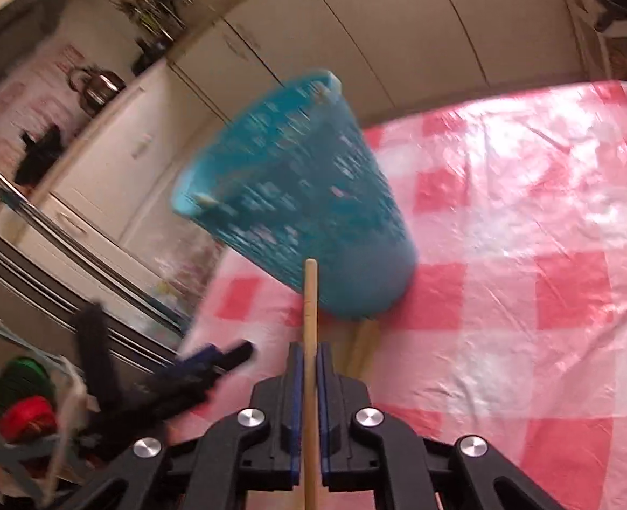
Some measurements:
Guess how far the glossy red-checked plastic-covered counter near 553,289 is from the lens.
about 0.177 metres
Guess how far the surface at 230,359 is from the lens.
about 0.216 metres
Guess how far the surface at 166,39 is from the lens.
about 1.302 metres
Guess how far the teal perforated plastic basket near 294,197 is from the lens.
about 0.172 metres
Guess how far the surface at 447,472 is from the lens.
about 0.059 metres
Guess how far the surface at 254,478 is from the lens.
about 0.062 metres
